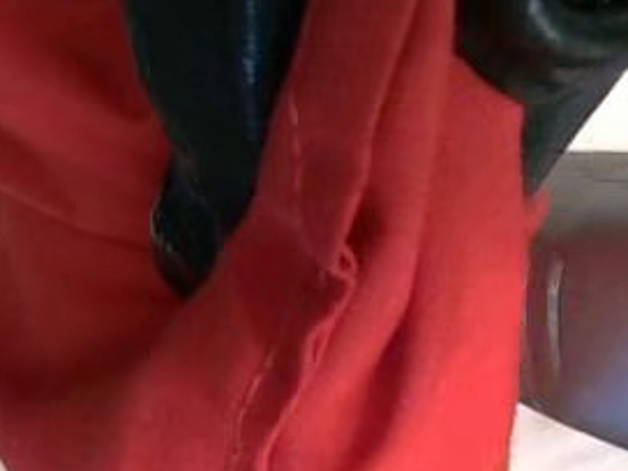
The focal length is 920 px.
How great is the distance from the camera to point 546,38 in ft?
0.215

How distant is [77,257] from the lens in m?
0.105

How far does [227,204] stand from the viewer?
6.6 centimetres

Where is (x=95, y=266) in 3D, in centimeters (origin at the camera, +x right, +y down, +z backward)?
(-2.5, 0.4, -10.3)

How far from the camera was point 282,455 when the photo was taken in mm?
65

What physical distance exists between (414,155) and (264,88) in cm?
1.1

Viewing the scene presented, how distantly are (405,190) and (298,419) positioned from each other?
0.017 m

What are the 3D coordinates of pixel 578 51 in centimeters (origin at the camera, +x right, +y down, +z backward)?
(1.9, -1.3, -6.6)

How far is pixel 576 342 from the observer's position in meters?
0.270

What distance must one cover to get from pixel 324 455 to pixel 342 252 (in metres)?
0.017

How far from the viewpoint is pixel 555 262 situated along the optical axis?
10.94 inches

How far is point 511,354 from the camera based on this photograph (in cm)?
7.8

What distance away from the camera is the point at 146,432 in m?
0.074

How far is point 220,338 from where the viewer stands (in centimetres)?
6.5

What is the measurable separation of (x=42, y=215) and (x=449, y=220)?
6.0cm

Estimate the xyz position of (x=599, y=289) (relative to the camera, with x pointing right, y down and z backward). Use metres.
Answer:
(0.083, 0.016, -0.264)
